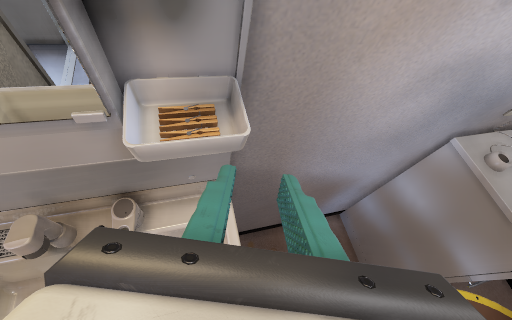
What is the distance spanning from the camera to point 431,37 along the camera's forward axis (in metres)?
0.381

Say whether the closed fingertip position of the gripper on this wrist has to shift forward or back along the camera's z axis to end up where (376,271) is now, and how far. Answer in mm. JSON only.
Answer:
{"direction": "back", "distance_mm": 112}

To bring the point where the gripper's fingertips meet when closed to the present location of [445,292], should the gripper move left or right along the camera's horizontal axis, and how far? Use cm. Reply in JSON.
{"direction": "right", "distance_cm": 5.5}

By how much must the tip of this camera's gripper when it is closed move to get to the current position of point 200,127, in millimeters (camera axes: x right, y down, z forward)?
(-73, -61, 121)

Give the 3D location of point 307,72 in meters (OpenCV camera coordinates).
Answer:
(0.084, -0.142, 0.383)

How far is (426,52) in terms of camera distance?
1.342 ft

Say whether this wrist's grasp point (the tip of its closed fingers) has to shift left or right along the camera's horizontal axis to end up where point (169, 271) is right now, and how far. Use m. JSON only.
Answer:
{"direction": "left", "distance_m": 0.022}

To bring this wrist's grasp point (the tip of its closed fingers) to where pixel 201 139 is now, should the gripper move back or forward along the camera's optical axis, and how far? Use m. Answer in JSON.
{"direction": "forward", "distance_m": 0.071}

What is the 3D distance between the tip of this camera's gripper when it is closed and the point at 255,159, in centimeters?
41.7

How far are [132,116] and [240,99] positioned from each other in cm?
12.9

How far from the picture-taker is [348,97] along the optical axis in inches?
18.42

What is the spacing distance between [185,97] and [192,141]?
9.8 centimetres

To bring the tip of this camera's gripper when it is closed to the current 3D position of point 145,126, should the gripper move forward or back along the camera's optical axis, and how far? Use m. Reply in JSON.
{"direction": "forward", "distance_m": 0.112}

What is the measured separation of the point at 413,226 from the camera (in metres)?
0.992

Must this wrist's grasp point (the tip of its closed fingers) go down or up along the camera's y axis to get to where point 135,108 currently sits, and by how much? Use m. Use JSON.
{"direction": "up", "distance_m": 0.083}

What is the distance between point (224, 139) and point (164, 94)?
0.114 m

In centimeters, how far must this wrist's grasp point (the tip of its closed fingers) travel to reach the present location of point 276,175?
54.6

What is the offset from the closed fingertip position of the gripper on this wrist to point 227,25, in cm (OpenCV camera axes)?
(-3.2, -16.8, 7.7)

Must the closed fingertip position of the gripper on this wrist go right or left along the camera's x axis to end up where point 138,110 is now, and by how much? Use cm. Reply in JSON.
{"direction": "left", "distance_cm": 15.2}

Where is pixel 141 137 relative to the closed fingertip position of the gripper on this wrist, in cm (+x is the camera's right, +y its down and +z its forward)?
(-14.0, -4.6, 10.2)
